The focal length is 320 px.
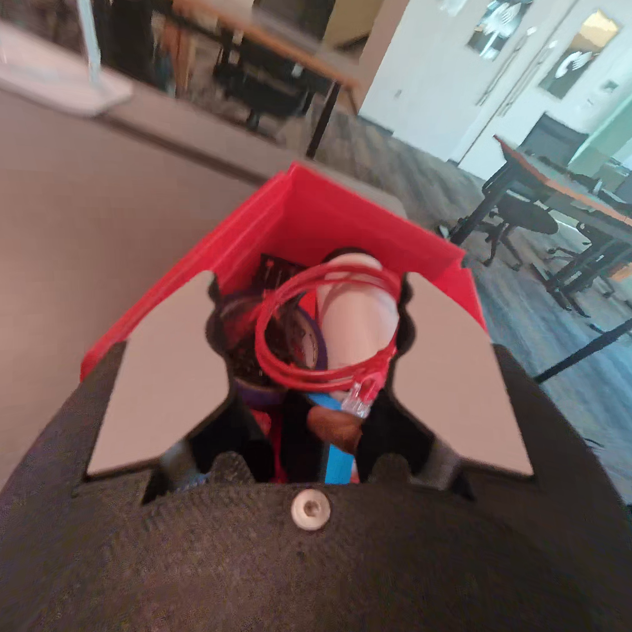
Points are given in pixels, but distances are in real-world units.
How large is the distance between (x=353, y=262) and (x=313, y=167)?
392mm

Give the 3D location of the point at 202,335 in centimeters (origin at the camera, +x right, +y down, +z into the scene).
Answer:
(-3.2, 0.5, 9.0)

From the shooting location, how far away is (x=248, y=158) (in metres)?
0.513

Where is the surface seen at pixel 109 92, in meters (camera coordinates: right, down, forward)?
(-0.323, -0.352, 0.460)

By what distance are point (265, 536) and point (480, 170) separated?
560.9 cm

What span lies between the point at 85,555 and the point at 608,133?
20.059 ft

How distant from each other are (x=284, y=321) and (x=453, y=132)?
5.113m

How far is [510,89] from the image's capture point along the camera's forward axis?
382.7cm

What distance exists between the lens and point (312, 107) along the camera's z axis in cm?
363.8

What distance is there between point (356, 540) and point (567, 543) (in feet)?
0.112

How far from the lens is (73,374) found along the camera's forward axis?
0.212 metres

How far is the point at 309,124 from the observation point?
3187 mm

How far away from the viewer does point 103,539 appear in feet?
0.170

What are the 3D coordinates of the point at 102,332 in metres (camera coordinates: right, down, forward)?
(-0.162, 0.011, 0.237)

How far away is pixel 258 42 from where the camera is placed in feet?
4.454

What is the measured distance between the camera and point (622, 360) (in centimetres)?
237.2

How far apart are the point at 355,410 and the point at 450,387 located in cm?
10.7

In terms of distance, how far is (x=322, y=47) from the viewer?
65.74 inches
